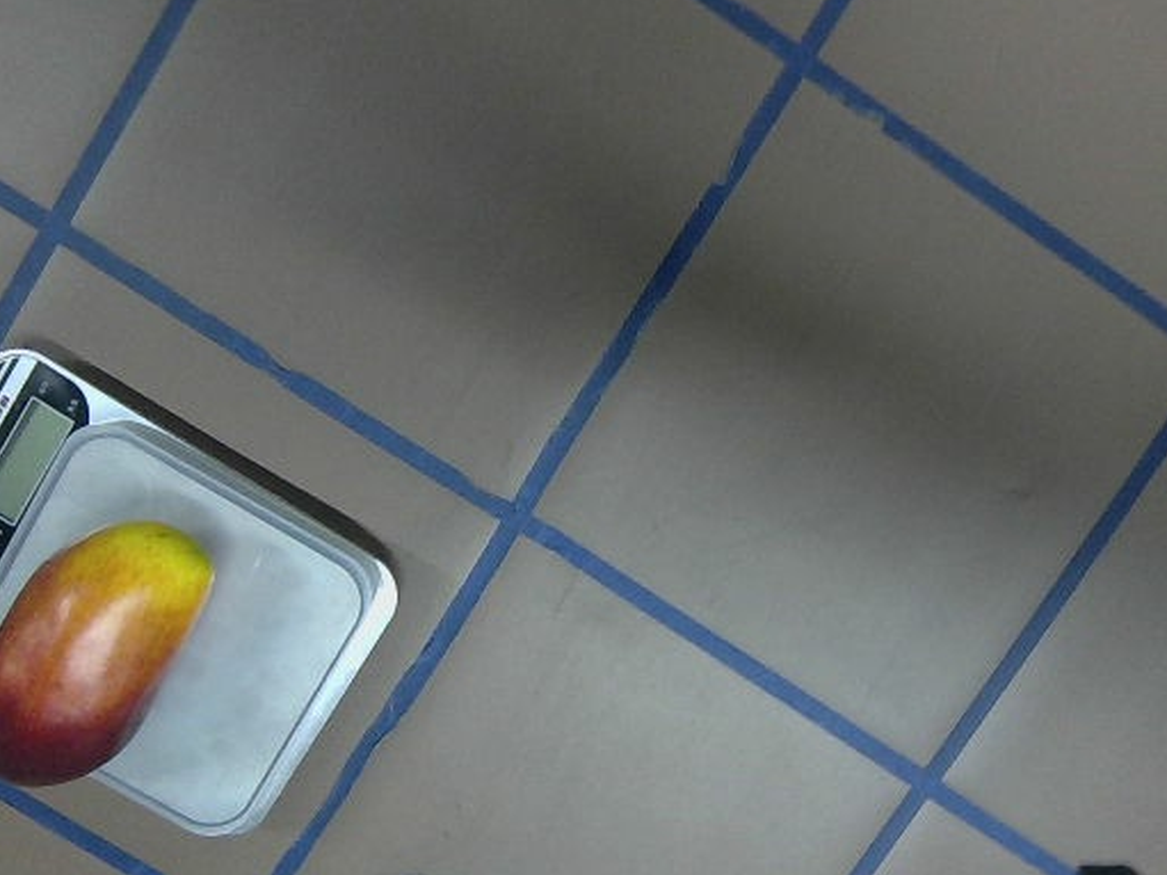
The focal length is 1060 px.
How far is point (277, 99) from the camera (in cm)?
46.4
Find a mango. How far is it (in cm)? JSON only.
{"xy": [85, 647], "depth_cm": 39.8}
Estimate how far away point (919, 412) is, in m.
0.491
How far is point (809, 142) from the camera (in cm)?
47.4
